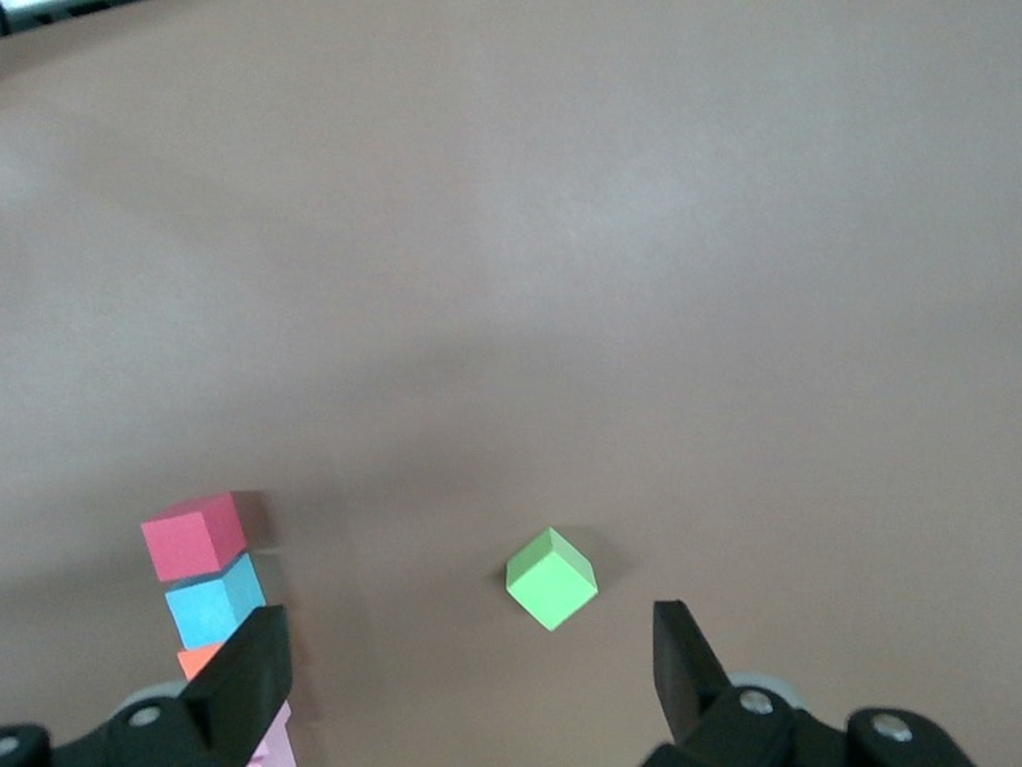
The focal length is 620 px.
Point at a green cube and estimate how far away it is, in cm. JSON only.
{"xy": [551, 582], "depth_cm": 56.5}
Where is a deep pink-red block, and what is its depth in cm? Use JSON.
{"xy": [197, 536], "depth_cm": 56.4}
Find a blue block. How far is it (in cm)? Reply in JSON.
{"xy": [211, 606], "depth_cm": 57.3}
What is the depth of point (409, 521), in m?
0.62
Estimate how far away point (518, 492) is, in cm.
61.6
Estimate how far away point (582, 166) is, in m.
0.56
